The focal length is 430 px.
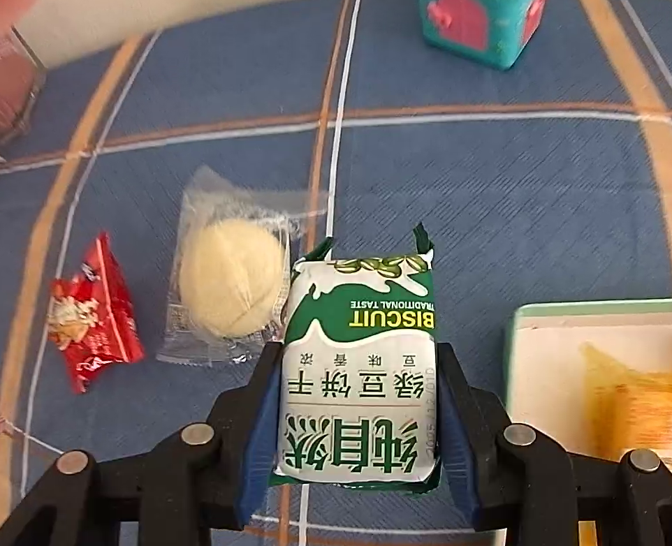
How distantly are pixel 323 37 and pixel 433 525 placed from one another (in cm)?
32.0

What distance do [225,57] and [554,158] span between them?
10.03 inches

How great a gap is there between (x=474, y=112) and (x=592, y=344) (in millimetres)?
150

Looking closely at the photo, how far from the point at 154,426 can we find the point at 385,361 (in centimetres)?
16.9

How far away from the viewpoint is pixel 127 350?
0.663 feet

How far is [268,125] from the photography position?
0.264m

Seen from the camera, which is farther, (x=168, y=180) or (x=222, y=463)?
(x=168, y=180)

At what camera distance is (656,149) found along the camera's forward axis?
0.199 meters

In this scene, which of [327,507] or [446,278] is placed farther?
[446,278]

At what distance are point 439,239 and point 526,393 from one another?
0.088 m

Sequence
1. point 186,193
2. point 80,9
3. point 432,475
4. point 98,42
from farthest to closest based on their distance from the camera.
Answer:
point 98,42
point 80,9
point 186,193
point 432,475

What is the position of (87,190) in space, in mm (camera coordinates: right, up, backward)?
(-190, 59, -285)

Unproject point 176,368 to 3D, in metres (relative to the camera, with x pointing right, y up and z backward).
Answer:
(-0.087, -0.053, -0.221)

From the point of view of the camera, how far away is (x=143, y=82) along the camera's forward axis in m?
0.319

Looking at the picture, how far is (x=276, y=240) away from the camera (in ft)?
0.657

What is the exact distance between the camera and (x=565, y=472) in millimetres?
65

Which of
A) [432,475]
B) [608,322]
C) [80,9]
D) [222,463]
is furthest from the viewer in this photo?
[80,9]

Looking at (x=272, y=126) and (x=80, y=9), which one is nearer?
(x=272, y=126)

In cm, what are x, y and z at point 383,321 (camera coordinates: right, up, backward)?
(1.2, -1.2, -10.8)

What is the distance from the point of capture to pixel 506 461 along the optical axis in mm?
73

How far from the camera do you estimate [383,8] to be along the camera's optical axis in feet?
0.952

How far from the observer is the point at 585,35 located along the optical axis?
0.243 metres

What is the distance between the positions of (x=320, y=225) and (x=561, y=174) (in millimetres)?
137
